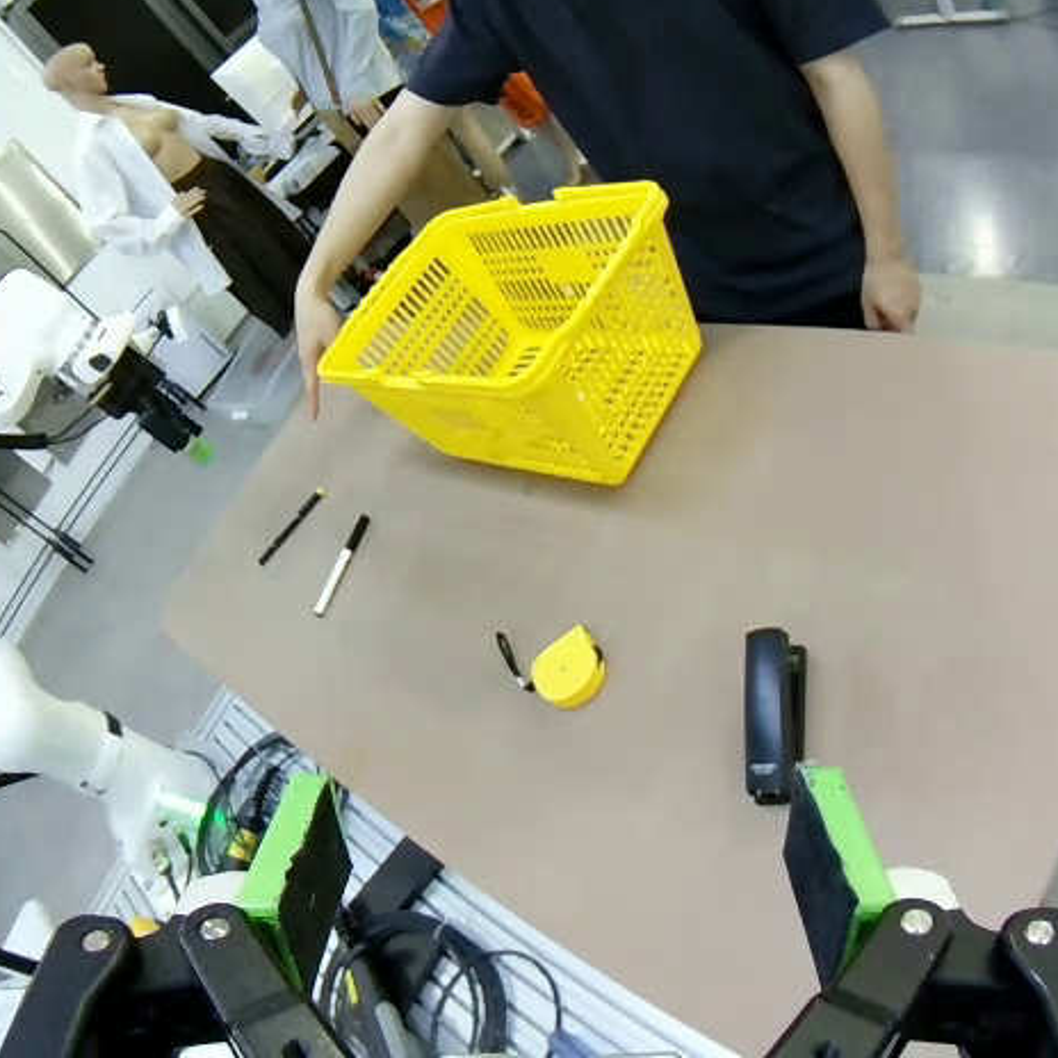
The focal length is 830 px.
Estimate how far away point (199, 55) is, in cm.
374.7
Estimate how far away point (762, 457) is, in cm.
71.6
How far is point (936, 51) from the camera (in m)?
2.59
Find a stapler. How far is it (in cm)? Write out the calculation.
Pixel: (771, 712)
Opposite edges: (775, 628), (775, 803)
Span in pixels = 803 − 628 = 175 px
True span ≈ 12.0 cm
Distance = focal length × true span ÷ span in pixels = 830 × 12.0 ÷ 175 = 56.9 cm
